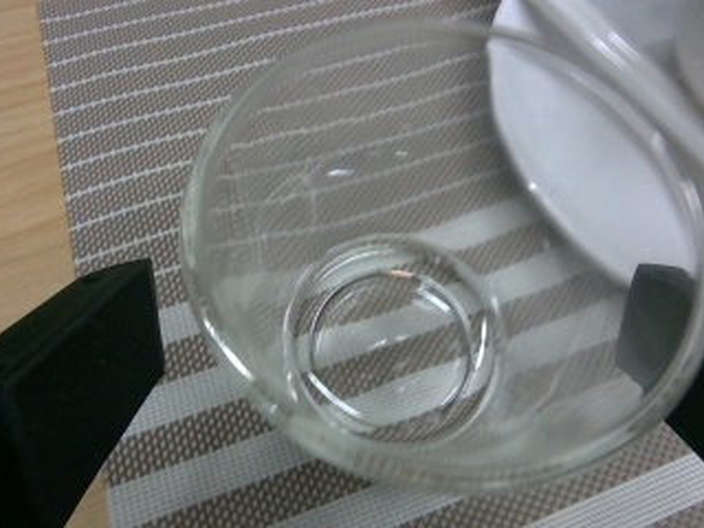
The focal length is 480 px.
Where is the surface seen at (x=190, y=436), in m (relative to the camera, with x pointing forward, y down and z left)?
(0.132, 0.048, 0.045)

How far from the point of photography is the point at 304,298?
139mm

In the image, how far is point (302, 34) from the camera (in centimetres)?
19.1

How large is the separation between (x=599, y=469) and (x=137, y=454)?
127 millimetres

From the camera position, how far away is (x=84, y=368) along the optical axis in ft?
0.22

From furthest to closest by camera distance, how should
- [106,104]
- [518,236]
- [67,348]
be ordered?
1. [106,104]
2. [518,236]
3. [67,348]

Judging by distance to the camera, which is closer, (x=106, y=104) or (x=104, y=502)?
(x=104, y=502)

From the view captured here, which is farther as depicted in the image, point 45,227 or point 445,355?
point 45,227

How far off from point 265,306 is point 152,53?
119mm

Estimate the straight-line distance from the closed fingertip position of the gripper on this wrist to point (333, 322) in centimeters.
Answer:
2.6

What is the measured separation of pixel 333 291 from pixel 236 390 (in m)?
0.04

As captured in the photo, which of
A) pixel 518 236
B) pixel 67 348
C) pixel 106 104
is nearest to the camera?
pixel 67 348

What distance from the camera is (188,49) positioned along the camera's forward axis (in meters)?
0.19

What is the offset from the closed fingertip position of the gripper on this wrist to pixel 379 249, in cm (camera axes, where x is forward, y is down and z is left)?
(3.6, -1.2, 0.0)

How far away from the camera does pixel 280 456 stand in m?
0.13

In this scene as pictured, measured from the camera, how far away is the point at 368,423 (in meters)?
0.12

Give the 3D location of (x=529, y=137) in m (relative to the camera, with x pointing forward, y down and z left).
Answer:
(0.161, -0.043, -0.060)

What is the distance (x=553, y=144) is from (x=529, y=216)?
27 mm

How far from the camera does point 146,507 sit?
4.93 inches

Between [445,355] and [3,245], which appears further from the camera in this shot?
[3,245]

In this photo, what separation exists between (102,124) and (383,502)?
15.8cm

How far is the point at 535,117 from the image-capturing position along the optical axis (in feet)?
0.53

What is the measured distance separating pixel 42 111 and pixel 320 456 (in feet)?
0.52

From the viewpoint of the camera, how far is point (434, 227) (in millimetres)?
155

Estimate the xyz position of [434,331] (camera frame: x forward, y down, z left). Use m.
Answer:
(0.134, 0.019, -0.023)

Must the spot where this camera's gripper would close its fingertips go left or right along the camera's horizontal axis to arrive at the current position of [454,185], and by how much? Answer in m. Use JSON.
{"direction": "right", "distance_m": 0.026}

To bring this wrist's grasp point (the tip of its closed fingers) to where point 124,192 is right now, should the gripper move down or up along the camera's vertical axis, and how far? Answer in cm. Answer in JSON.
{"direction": "up", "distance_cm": 3.2}
